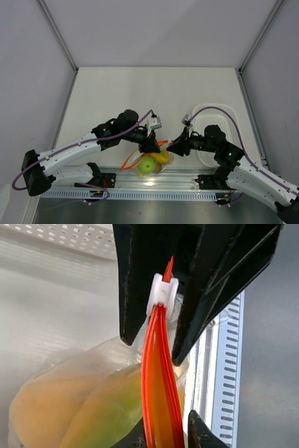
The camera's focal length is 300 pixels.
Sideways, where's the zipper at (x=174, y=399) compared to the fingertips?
right 2 mm
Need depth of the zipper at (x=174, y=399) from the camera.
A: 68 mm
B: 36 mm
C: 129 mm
C: 129 mm
